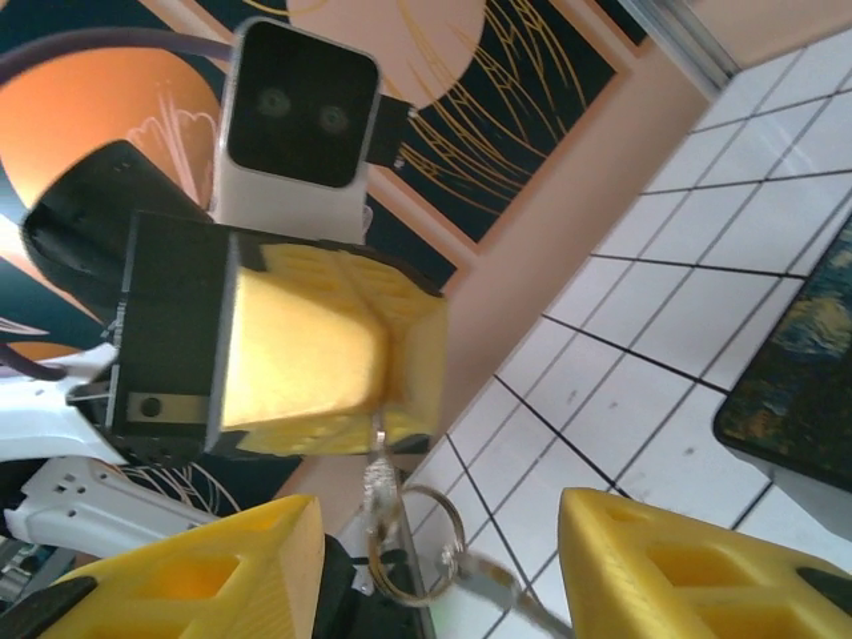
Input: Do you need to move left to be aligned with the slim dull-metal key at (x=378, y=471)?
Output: yes
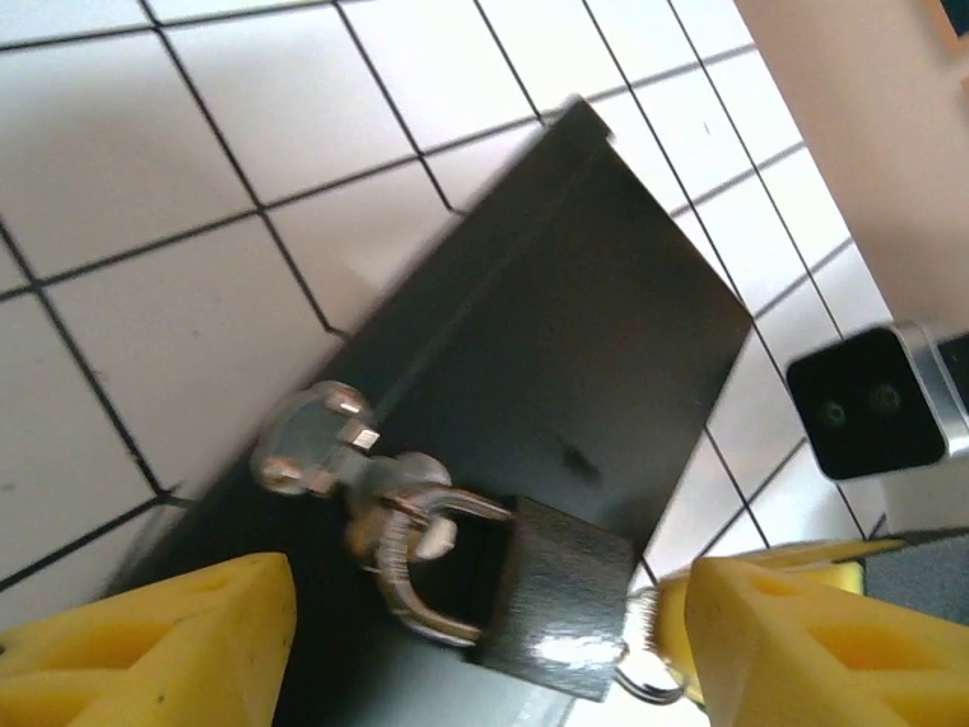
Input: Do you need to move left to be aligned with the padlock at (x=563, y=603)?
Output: no
